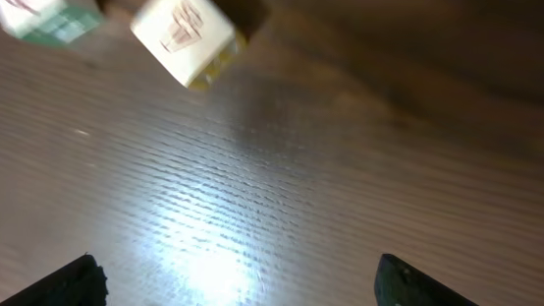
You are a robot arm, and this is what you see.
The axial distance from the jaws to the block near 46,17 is 7.7cm.
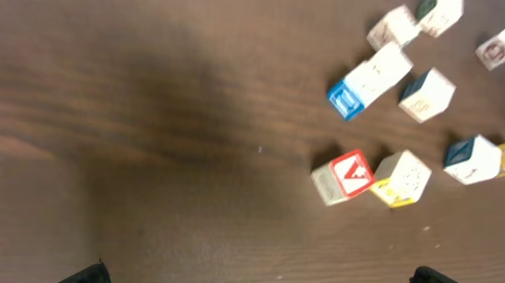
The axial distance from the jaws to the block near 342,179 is 12.8cm.
